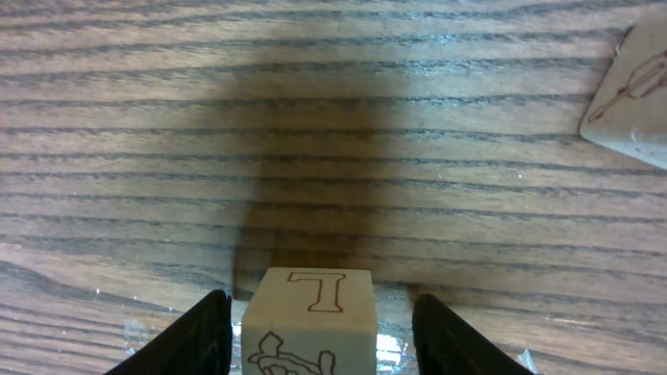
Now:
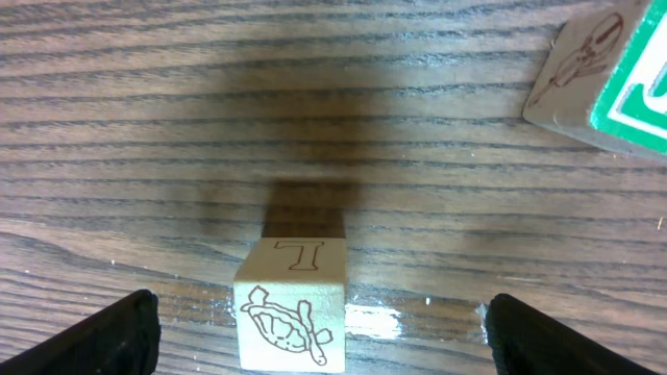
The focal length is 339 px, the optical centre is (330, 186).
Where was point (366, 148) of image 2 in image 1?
[396, 166]
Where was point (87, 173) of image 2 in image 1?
[72, 188]
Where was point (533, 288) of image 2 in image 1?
[586, 332]
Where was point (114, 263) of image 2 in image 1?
[99, 292]
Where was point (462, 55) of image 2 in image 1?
[510, 62]
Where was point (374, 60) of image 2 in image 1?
[409, 66]
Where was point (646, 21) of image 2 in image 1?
out of view
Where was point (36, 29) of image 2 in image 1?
[22, 23]
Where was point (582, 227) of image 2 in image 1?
[646, 263]
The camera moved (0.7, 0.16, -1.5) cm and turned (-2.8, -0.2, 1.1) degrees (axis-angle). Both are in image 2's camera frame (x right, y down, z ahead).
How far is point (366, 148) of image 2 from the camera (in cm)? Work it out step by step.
Match in image 1: (396, 166)
Lens distortion: small
With the camera's turn undone = (396, 166) rotated by (2.8, 0.2, -1.1) degrees = (397, 148)
Shift in x = 397 - 366 = 31 px
Pixels from centre = 397 - 330 = 67 px
Depth = (focal length * move right - pixels from centre * move ahead) / shift = (339 * 0.7 - 67 * (-1.5)) / 31 = (237.3 - (-100.5)) / 31 = 337.8 / 31 = 10.9 cm
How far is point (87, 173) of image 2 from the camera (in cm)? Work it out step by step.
Match in image 1: (72, 188)
Lens distortion: small
With the camera's turn undone = (72, 188) rotated by (2.8, 0.2, -1.1) degrees = (74, 176)
Shift in x = 74 - 87 = -13 px
Pixels from centre = 74 - 330 = -256 px
Depth = (focal length * move right - pixels from centre * move ahead) / shift = (339 * 0.7 - (-256) * (-1.5)) / (-13) = (237.3 - 384) / (-13) = -146.7 / (-13) = 11.3 cm
